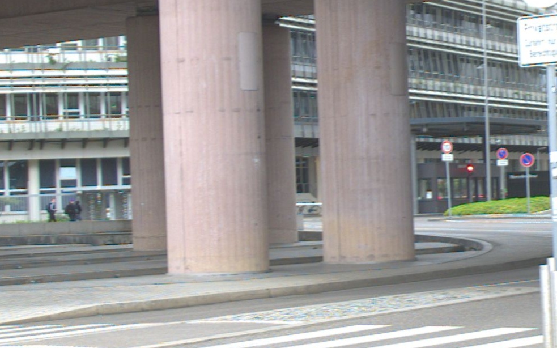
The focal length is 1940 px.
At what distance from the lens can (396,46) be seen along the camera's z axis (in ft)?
136

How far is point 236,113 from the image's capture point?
37861 millimetres

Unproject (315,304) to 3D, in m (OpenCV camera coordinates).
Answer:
(0.56, 1.98, 29.61)

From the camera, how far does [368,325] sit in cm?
2513

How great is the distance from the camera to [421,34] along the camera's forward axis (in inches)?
1652

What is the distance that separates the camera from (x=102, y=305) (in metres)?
30.9

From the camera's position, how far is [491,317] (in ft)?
84.8

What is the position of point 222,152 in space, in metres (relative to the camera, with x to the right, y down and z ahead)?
(-1.08, -0.42, 37.84)

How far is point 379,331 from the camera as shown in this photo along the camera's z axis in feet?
79.6

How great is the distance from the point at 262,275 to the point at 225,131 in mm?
2866

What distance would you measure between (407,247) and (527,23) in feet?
79.4

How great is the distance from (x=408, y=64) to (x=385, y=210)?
10.3ft

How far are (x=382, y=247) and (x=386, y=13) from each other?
16.3 ft

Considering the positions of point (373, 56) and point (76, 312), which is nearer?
point (76, 312)

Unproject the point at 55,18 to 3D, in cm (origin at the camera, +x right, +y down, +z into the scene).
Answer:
(-739, -511, 6481)

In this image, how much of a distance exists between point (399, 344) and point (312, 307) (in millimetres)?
6990

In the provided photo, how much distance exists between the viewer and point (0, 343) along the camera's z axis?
80.7 feet

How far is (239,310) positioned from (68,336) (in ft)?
14.6

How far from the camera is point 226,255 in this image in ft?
124
